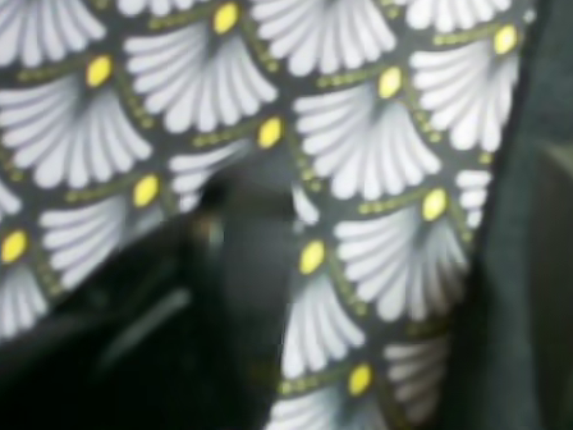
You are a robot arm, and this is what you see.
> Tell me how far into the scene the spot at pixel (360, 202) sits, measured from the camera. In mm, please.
146
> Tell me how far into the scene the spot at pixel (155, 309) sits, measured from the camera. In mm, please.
85
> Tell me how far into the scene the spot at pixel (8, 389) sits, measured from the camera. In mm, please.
68
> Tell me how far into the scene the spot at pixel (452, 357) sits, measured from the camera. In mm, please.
141
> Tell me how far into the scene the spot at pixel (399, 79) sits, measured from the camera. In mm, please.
148
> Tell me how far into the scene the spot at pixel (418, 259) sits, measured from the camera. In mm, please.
144
